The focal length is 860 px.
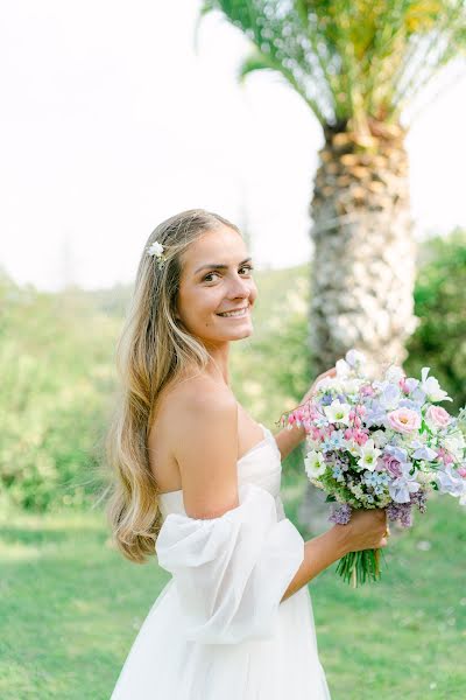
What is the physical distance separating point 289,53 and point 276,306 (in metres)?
4.75

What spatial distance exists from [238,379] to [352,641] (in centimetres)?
583

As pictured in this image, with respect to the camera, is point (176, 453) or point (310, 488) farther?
point (310, 488)

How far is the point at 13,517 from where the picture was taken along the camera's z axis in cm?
889

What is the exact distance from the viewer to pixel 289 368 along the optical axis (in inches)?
440

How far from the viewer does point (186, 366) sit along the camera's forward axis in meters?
2.41

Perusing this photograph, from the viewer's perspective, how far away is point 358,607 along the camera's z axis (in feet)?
20.2

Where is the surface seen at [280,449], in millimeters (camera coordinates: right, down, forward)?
(159, 335, 2910)

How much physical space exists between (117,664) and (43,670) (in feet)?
1.39

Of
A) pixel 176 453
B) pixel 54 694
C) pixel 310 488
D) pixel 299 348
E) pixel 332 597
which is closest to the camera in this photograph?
pixel 176 453

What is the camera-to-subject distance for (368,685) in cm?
487

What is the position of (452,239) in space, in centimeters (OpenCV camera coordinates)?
(269, -135, 1061)

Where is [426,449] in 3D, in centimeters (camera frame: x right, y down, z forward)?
(53, 27, 234)

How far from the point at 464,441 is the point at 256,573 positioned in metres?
0.70

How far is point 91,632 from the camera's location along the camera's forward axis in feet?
18.4

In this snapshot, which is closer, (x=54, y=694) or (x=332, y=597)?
(x=54, y=694)

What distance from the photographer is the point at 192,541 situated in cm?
226

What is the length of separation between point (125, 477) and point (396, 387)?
33.2 inches

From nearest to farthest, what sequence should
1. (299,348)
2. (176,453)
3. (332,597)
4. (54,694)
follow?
(176,453) < (54,694) < (332,597) < (299,348)

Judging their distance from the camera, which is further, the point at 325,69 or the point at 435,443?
the point at 325,69

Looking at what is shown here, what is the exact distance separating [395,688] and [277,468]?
283 centimetres

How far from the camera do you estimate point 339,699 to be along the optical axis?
468 centimetres

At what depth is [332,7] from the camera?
6.70 meters
